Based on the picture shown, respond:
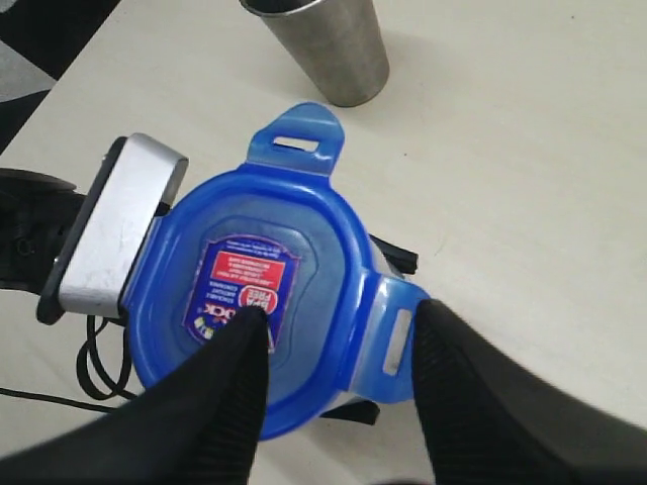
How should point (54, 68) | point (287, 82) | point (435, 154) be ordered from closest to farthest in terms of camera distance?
1. point (435, 154)
2. point (287, 82)
3. point (54, 68)

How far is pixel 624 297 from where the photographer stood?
0.300 meters

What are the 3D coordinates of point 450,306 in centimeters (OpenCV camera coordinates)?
(8.6, 5.6, 33.5)

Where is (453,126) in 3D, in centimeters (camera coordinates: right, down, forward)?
(10.1, -7.5, 38.6)

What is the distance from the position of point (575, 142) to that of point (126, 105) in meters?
0.439

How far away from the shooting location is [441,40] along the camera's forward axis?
1.384 ft

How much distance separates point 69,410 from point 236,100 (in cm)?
31.0

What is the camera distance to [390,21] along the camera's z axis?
45.0 cm

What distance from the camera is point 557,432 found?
6.2cm

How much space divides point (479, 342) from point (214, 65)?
1.581 ft

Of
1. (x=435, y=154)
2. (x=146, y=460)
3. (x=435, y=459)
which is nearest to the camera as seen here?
(x=146, y=460)

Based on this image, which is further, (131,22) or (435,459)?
(131,22)

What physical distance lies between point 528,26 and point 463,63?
0.181ft

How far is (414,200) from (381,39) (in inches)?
5.44

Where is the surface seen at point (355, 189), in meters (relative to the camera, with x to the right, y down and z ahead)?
(0.026, -0.027, 0.397)

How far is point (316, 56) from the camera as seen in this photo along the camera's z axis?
366 millimetres

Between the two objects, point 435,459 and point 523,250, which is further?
point 523,250

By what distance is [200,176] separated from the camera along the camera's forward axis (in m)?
0.463

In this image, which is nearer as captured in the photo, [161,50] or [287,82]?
[287,82]

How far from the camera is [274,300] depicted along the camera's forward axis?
158mm

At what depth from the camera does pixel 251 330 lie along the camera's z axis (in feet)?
0.326

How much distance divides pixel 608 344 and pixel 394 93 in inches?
9.58

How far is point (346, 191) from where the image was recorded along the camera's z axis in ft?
1.311
